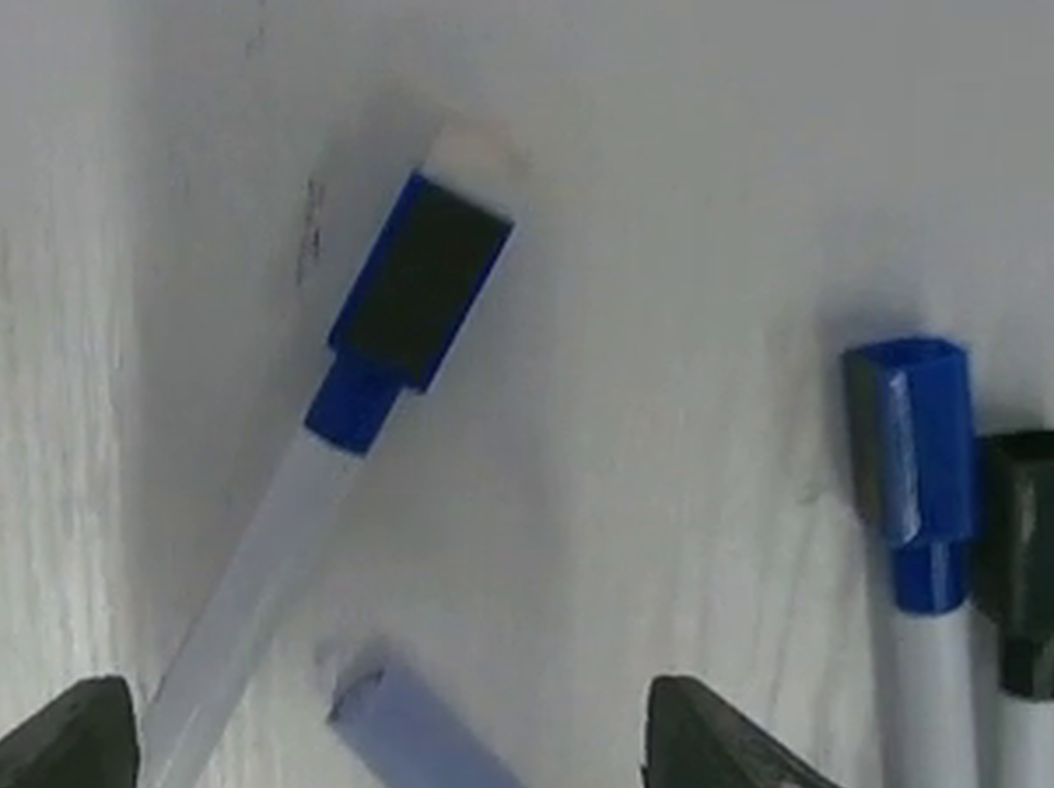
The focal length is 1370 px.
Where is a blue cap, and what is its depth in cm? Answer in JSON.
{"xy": [912, 408], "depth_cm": 15.7}
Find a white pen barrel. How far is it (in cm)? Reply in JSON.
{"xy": [933, 695], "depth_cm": 17.4}
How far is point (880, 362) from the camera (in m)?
0.160
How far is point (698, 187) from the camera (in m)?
0.161
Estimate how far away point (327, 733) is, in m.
0.182
